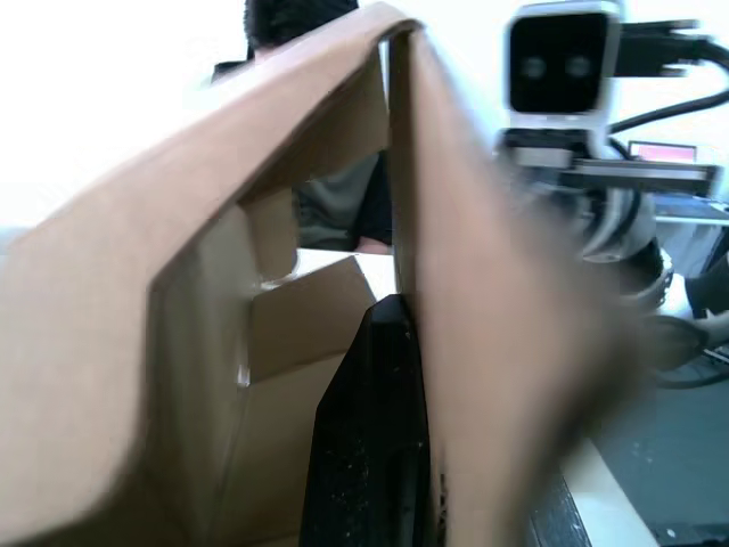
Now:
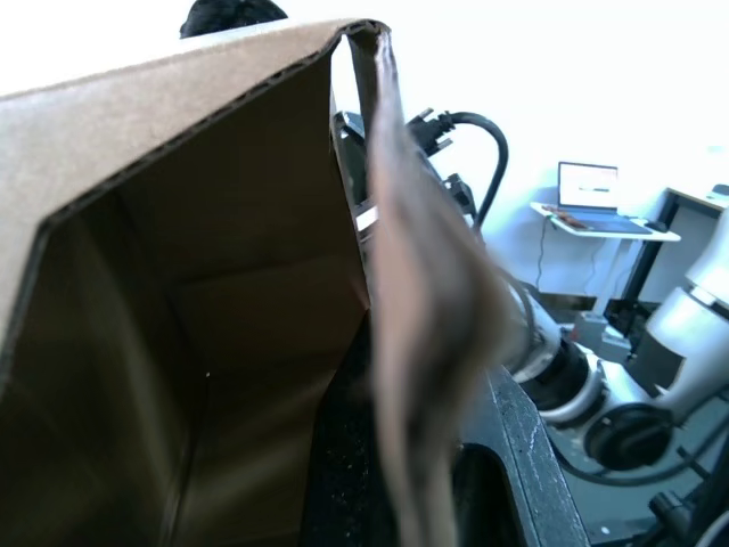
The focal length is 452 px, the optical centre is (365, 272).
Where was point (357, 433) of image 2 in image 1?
on the gripper
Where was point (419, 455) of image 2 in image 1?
moved
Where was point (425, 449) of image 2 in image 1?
moved
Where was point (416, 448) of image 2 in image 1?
moved
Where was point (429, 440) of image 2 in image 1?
moved
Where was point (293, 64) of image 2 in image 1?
on the gripper
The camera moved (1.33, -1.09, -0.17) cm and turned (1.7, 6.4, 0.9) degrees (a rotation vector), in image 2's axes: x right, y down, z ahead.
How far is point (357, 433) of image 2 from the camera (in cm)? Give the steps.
Same point in image 1: it moves with the camera, so can't triangulate
Estimated depth ≈ 6.7 cm
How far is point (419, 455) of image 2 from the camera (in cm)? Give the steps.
Same point in image 1: it moved, so can't triangulate
Estimated depth ≈ 6.3 cm
